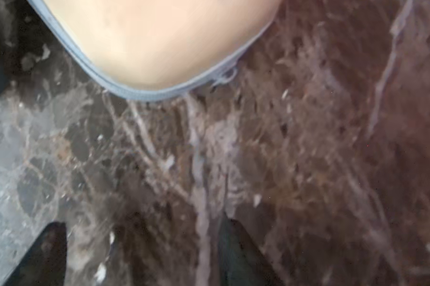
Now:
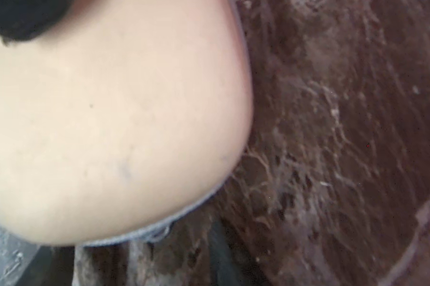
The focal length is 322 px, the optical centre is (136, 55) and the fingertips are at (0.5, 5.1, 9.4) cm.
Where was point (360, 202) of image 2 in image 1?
[349, 30]
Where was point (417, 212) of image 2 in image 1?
[390, 28]
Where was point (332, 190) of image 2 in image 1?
[327, 27]
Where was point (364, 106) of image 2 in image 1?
out of view
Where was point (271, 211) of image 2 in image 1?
[288, 53]
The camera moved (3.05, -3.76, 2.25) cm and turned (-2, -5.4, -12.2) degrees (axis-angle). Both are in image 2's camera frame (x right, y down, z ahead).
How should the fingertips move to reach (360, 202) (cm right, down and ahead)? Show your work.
Same point in image 1: (349, 30)
Lens distortion: small, but non-square pixels can throw off triangulation
Depth by eye ~ 10.3 cm
Right of the camera ~ 7.2 cm
Down from the camera ~ 4.4 cm
From the fingertips = (right, down, depth) - fingertips = (7.2, 4.4, 10.3) - (0.5, 5.1, 9.4) = (6.7, -0.7, 0.9) cm
If I closed now, would that point be between the fingertips? no
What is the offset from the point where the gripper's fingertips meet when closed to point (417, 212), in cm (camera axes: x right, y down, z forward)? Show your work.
Same point in image 1: (390, 28)
Lens distortion: small, but non-square pixels can throw off triangulation
Depth by eye ~ 10.2 cm
Right of the camera ~ 9.0 cm
Down from the camera ~ 4.7 cm
From the fingertips = (right, down, depth) - fingertips = (9.0, 4.7, 10.2) - (0.5, 5.1, 9.4) = (8.5, -0.4, 0.8) cm
If I closed now, would that point be between the fingertips? no
